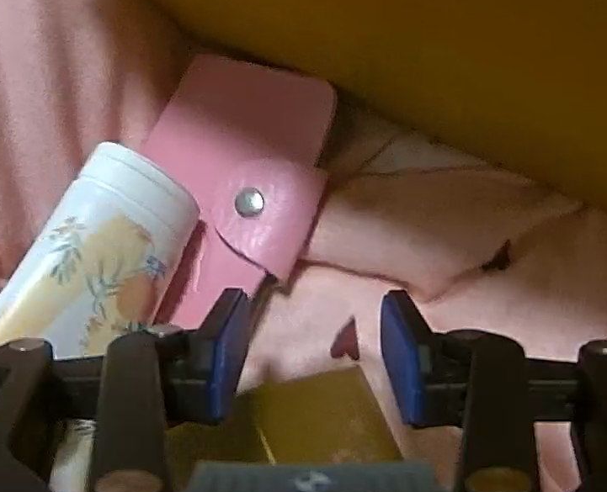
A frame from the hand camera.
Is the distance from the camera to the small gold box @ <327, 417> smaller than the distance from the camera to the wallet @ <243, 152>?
yes
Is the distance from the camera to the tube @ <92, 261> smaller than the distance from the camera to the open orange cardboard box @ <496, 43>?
no
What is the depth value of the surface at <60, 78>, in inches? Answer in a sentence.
In this image, the depth of the surface at <60, 78> is roughly 8.3in.
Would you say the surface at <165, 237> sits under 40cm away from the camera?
yes
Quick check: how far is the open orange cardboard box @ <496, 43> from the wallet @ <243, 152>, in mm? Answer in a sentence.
The distance separating the open orange cardboard box @ <496, 43> and the wallet @ <243, 152> is roughly 113mm.
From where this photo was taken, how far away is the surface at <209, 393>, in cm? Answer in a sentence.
The distance between the lens and the surface at <209, 393> is 9.6cm.
